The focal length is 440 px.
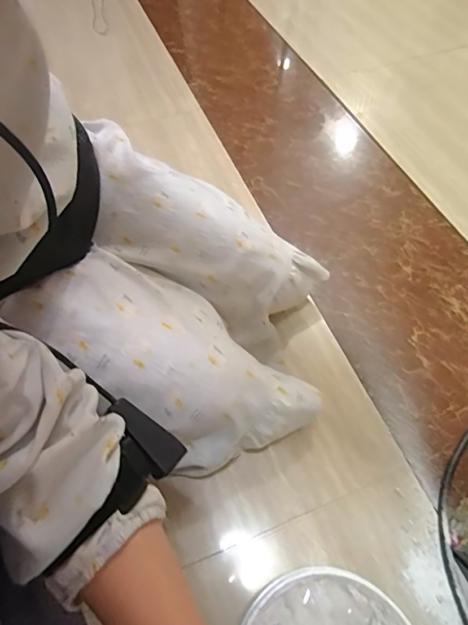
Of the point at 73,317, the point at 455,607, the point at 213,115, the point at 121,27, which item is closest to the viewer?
the point at 73,317

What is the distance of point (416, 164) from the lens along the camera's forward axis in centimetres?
81.8

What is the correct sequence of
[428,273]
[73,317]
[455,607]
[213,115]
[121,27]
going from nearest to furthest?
[73,317], [455,607], [428,273], [213,115], [121,27]

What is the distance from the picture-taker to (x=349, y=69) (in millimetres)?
1007

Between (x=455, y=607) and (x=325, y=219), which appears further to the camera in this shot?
(x=325, y=219)

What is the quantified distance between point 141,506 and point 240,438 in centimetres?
22.2

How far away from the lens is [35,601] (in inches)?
11.81

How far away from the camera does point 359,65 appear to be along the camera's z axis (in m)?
1.010

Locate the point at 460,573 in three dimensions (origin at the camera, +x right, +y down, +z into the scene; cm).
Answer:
(24.3, 27.9, 48.7)

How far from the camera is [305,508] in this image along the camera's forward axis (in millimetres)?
524

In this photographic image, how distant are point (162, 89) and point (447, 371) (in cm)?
81.4

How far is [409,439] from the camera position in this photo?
563mm

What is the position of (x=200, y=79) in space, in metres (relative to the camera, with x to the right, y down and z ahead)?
(-0.077, -0.527, 0.963)

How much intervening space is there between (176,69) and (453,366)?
86.7 centimetres

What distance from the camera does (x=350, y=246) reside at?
2.354ft

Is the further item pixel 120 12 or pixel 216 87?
pixel 120 12

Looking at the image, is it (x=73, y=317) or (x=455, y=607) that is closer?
(x=73, y=317)

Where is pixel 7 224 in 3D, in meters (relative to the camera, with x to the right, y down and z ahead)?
(-0.174, -0.068, 0.331)

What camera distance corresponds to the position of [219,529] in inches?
20.20

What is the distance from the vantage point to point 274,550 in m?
0.499

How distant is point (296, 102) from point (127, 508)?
0.886 meters

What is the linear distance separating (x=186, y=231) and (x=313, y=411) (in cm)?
26.1

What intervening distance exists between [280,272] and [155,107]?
58.2cm
